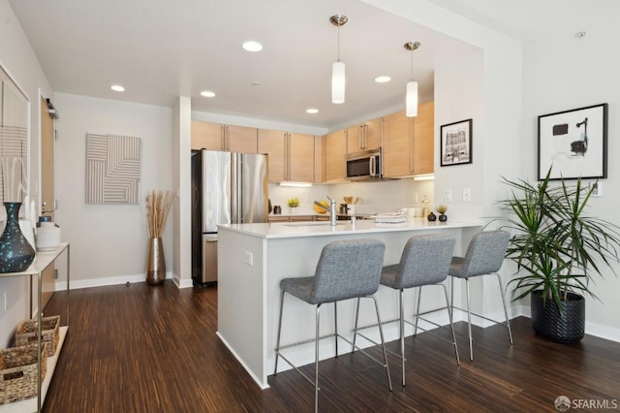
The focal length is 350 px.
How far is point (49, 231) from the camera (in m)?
2.406
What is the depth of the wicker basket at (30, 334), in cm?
245.2
